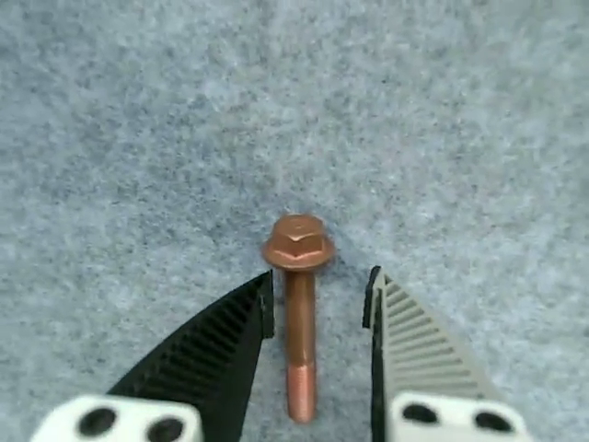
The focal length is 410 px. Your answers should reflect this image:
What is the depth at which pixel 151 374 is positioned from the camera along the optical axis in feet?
0.280

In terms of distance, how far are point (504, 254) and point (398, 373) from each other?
56mm

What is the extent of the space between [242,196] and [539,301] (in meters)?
0.092

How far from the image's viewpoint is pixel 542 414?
0.137m

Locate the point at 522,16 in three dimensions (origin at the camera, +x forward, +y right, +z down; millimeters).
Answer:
(98, 54, -48)

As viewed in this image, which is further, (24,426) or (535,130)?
(24,426)

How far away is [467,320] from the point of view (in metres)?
0.127

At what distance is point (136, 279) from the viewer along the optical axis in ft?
0.425

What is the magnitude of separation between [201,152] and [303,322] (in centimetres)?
5.6

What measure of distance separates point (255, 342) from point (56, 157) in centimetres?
7.6

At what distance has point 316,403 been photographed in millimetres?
136

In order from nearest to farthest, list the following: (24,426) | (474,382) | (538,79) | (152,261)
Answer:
(474,382) → (538,79) → (152,261) → (24,426)

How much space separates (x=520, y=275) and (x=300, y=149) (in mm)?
73

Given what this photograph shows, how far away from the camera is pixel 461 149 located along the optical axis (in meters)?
0.109

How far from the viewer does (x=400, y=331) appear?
97 mm

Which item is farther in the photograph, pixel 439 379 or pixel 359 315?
pixel 359 315

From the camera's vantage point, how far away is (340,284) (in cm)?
12.5

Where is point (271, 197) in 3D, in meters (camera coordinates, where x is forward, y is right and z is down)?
(0.117, -0.006, -0.007)

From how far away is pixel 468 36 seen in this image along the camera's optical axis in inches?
3.94

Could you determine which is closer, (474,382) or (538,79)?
(474,382)

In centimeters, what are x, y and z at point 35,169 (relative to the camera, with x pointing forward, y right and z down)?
(11.9, -7.4, -1.5)

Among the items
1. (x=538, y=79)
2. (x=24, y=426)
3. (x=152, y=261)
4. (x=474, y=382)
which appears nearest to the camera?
(x=474, y=382)

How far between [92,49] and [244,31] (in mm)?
40
